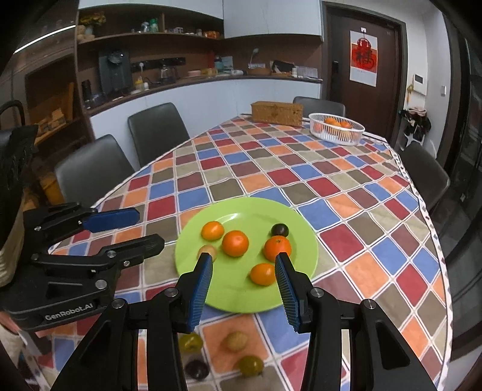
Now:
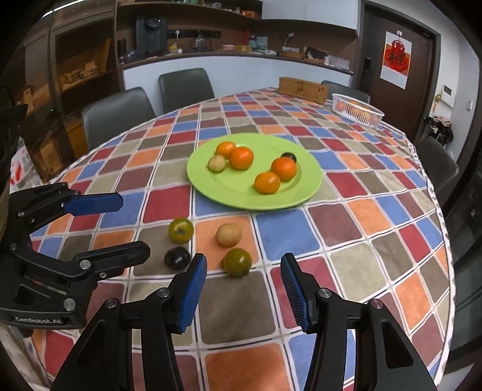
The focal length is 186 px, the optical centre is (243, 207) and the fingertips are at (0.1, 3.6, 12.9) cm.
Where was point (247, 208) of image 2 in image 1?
[250, 313]
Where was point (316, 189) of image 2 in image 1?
[315, 266]
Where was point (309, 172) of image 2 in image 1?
[303, 243]
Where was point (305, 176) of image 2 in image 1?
[301, 250]
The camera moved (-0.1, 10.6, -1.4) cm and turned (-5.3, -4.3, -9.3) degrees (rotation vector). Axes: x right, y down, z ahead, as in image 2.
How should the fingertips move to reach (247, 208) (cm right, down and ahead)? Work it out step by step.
In image 1: (250, 313)
Lens distortion: too large to triangulate
Depth ≈ 22.1 cm
Right of the camera = (x - centre x) × depth / focal length = (247 - 243) × 22.1 / 186 = 0.5 cm
Down from the camera = (y - centre y) × depth / focal length = (208 - 207) × 22.1 / 186 = 0.1 cm
Offset = (right, down, depth) - fingertips = (0.5, 0.1, 22.1) - (0.1, 3.6, 12.9) = (0.4, -3.5, 9.2) cm
Would the fingertips close on that exact spot? no
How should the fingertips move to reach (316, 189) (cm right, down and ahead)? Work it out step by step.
In image 1: (315, 266)
Lens distortion: too large to triangulate
Depth ≈ 24.9 cm
Right of the camera ≈ 10.3 cm
Down from the camera ≈ -2.6 cm
Offset = (right, down, depth) - fingertips = (10.3, -2.6, 24.9) - (0.1, 3.6, 12.9) = (10.2, -6.2, 12.0) cm
Would the fingertips close on that exact spot? no
